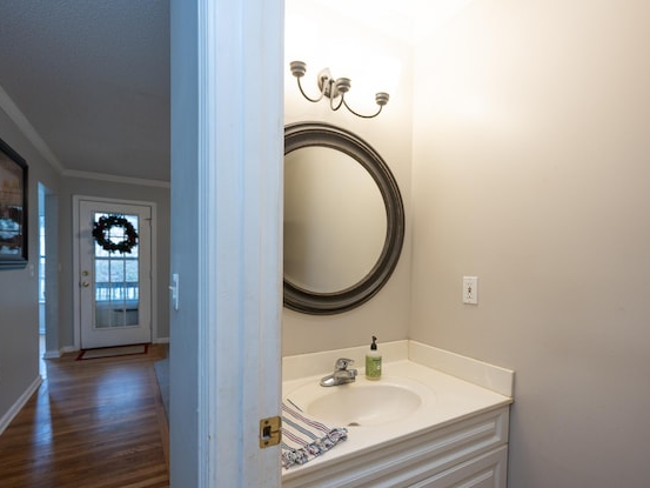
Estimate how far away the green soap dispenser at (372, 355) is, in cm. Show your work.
Opposite edges: (373, 335), (373, 380)
Real span ≈ 18.0 cm
Span in the image = 380 − 335 = 45 px
Focal length ≈ 350 px
Distance from the camera = focal length × real span / span in the image = 350 × 18.0 / 45 = 140.0 cm
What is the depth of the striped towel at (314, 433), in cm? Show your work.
Opposite edges: (287, 399), (287, 469)
Real span ≈ 18.3 cm
Span in the image = 469 − 399 = 70 px
Distance from the camera = focal length × real span / span in the image = 350 × 18.3 / 70 = 91.5 cm
